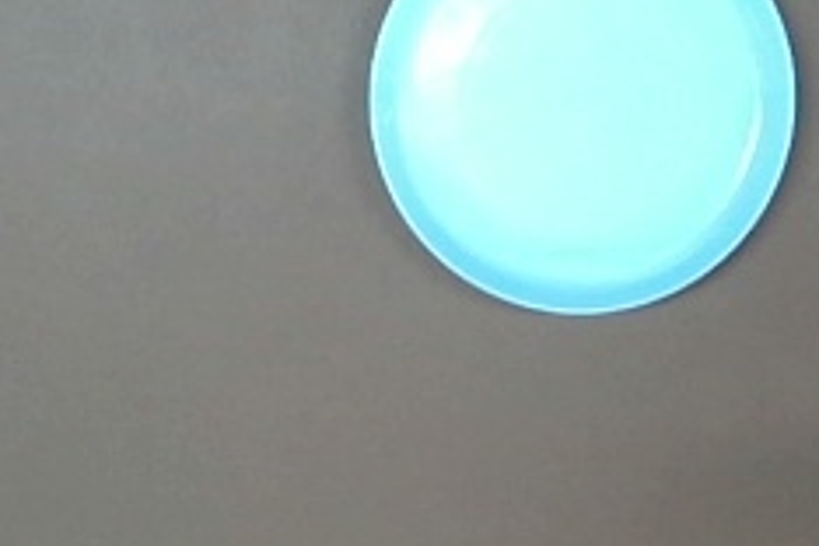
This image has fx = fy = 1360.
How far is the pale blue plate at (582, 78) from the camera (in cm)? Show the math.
True size ≈ 18.4 cm
Opposite edges: (372, 99), (792, 99)
Apparent size = 792 - 372 = 420 px
Distance from the camera = focal length * true size / apparent size = 1360 * 18.4 / 420 = 59.6 cm
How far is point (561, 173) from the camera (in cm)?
60.9
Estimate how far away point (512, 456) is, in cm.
63.6
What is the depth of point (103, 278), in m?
0.632
